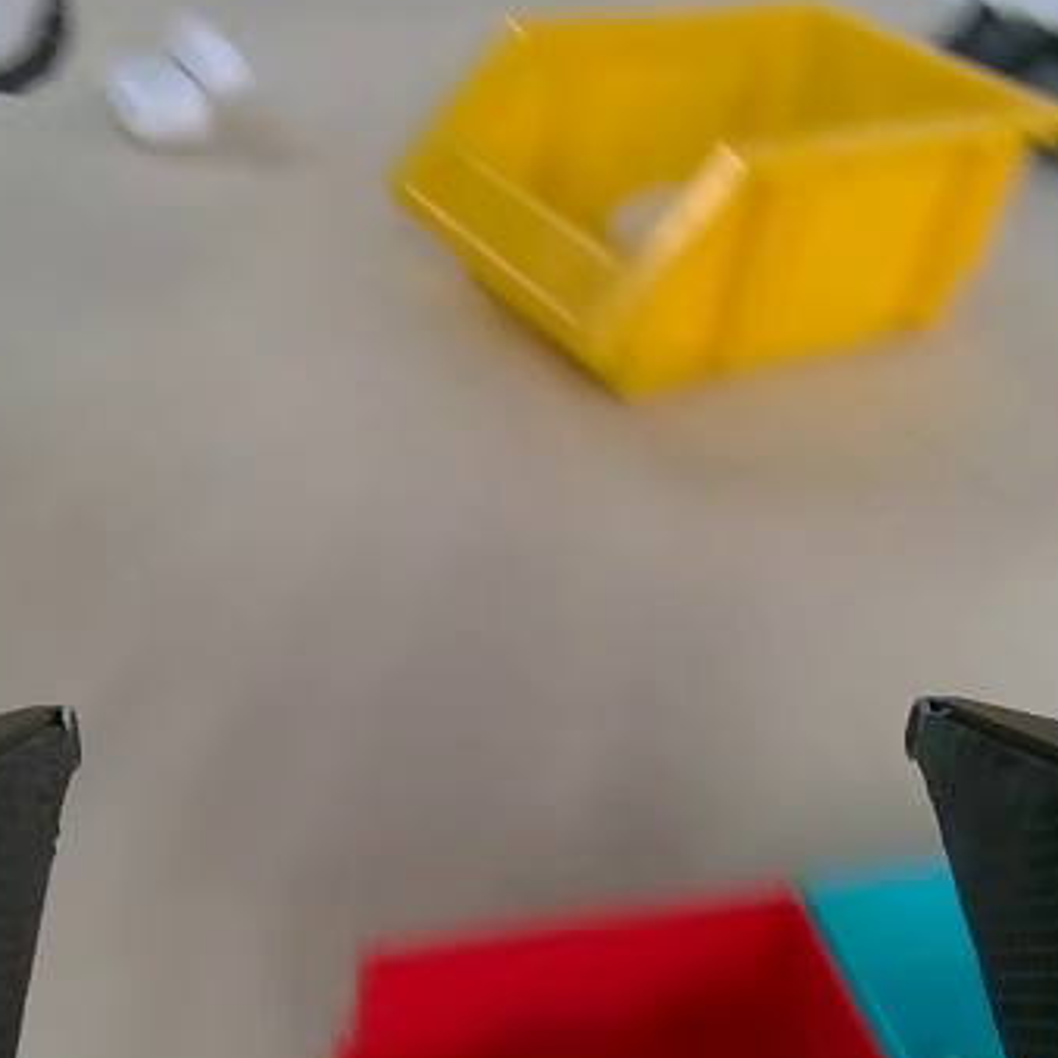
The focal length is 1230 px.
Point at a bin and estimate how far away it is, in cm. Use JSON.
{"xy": [700, 195], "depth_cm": 33.4}
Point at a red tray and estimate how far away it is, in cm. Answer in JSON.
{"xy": [535, 1047], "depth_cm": 21.0}
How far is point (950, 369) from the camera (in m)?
0.428
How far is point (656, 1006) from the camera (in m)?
0.212
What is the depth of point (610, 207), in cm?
45.4
